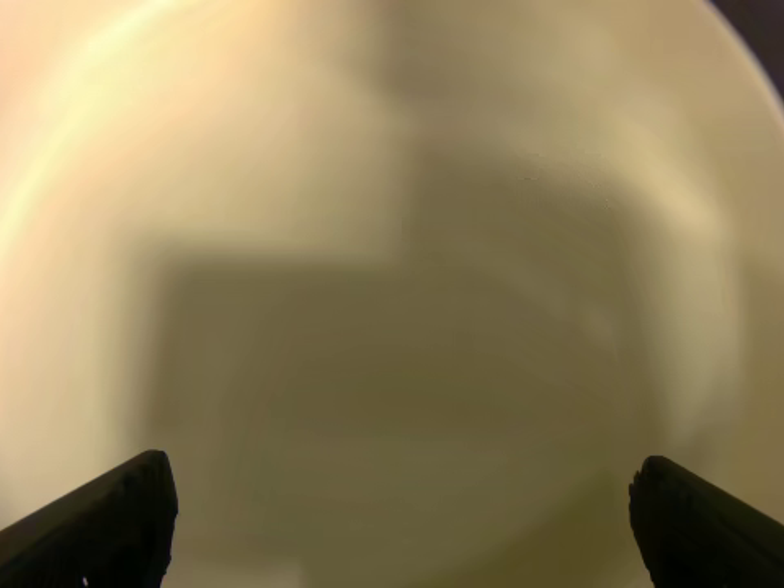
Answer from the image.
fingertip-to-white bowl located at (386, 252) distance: 1.9 in.
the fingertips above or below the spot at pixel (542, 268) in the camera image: Below.
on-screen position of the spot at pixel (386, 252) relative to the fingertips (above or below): Above.
